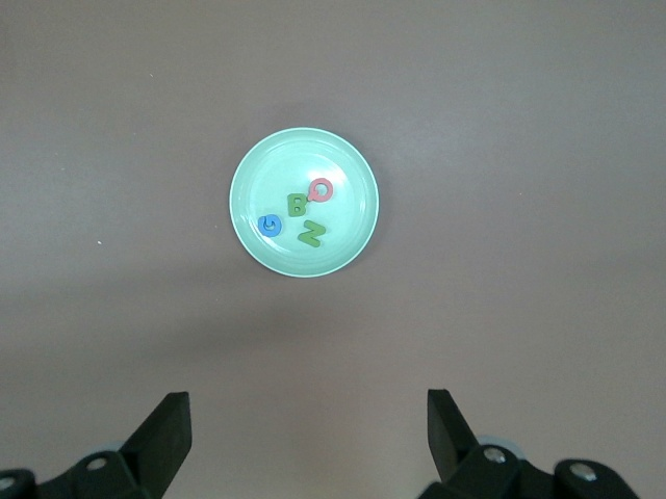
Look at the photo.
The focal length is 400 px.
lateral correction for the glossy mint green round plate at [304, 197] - left
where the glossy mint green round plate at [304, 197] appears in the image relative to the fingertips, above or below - above
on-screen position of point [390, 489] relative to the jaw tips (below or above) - below
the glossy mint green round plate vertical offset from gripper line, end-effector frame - 8.8 cm up
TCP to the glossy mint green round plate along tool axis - 39.9 cm
